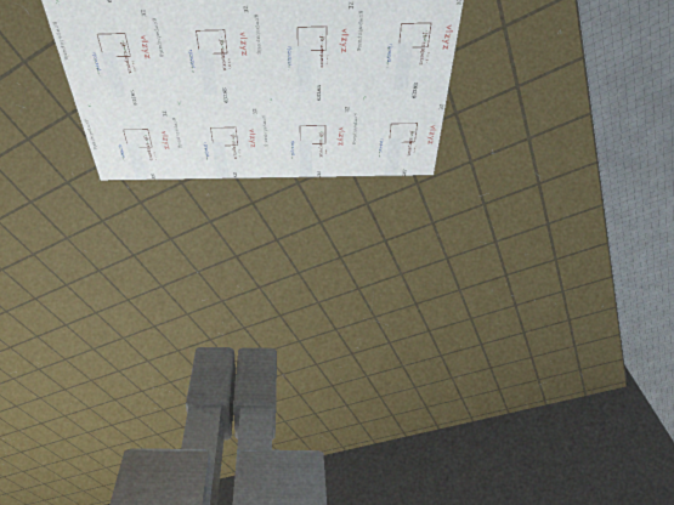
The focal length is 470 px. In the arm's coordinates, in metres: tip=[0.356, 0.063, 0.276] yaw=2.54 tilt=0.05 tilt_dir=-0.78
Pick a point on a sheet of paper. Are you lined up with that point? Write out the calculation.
Sheet of paper: at (256, 71)
Going straight down, the gripper lands at: (285, 57)
Gap right in the image ≈ -0.021 m
Gap up in the image ≈ -0.010 m
Image right, in the arm's axes = (cos(yaw), sin(yaw)) = (cos(2.54), sin(2.54)) = (-0.824, 0.566)
Image up, in the arm's axes = (-sin(yaw), cos(yaw)) = (-0.566, -0.824)
Move = gap right × image right + gap up × image up = -0.021 × (-0.824, 0.566) + (-0.010) × (-0.566, -0.824) = (0.023, -0.004) m
Goal = tip + move = (0.356, 0.063) + (0.023, -0.004) = (0.379, 0.059) m
Distance to move = √(0.023² + (-0.004)²) = 0.023 m
Lined up (within 0.02 m)? 0.023 ≥ 0.02, so no
